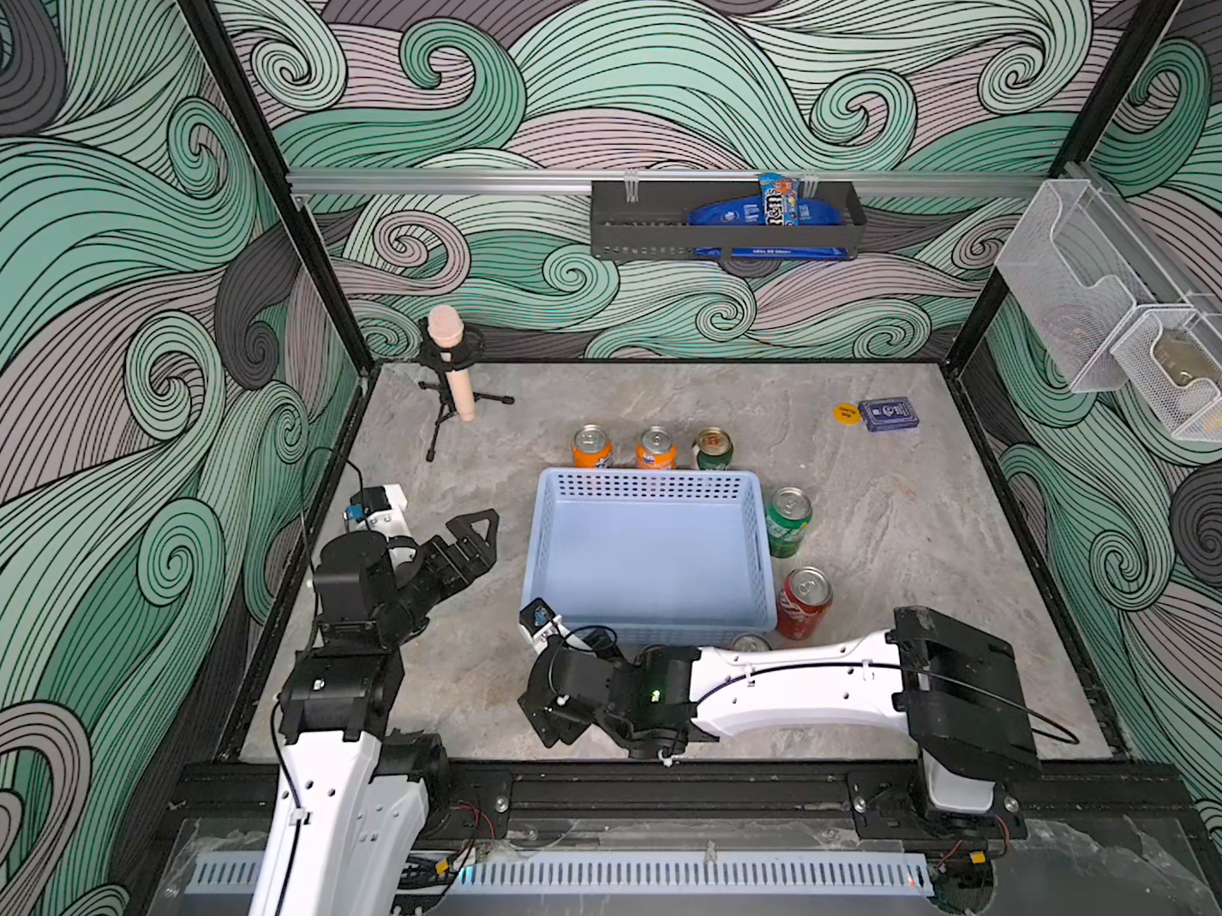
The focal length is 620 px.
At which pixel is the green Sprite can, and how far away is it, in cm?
(788, 516), 89.0 cm
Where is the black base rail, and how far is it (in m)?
(729, 801), 0.762 m
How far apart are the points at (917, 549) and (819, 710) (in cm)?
58.8
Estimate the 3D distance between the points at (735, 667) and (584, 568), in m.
0.45
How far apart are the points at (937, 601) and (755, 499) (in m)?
0.30
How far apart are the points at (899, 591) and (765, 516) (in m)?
0.24
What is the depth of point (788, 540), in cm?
92.1
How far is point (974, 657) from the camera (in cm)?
46.2
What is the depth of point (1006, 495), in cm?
109.8
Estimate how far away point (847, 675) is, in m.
0.47
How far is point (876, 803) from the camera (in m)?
0.73
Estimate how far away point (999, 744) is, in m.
0.43
